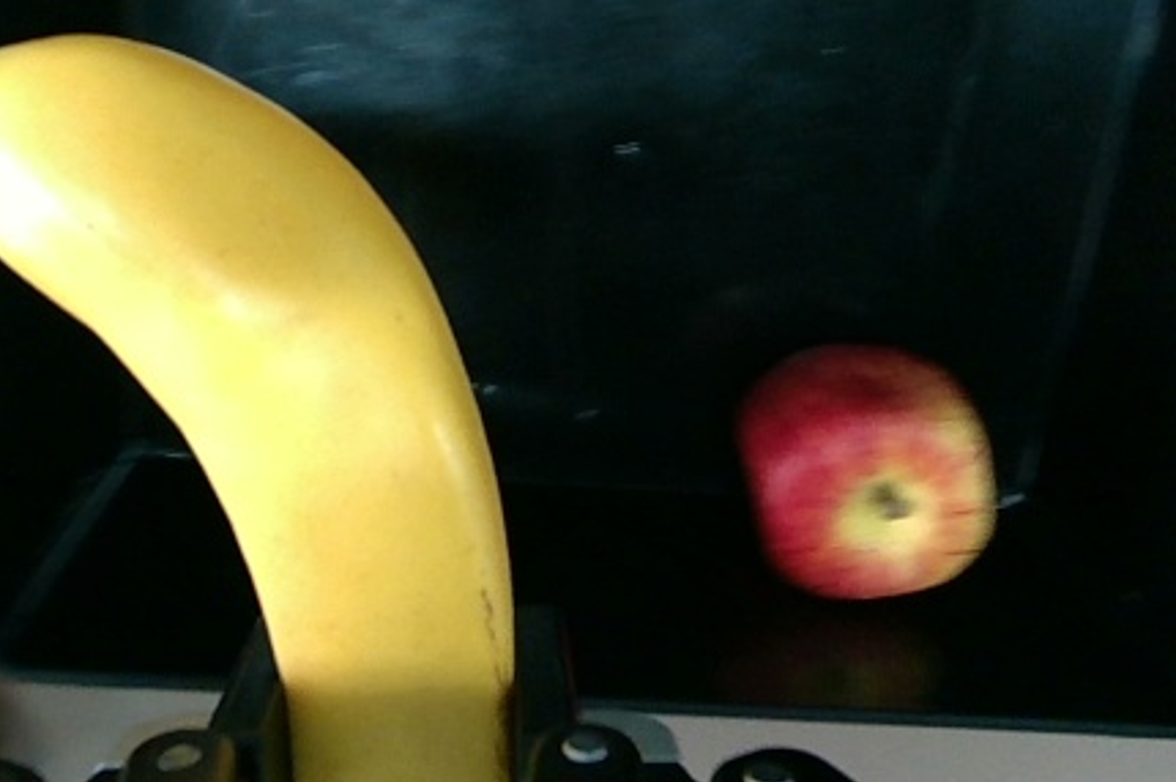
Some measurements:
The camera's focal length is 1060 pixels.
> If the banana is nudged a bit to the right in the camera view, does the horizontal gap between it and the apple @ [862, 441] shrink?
yes
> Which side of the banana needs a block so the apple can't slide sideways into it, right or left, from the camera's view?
right
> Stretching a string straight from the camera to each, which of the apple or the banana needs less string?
the banana
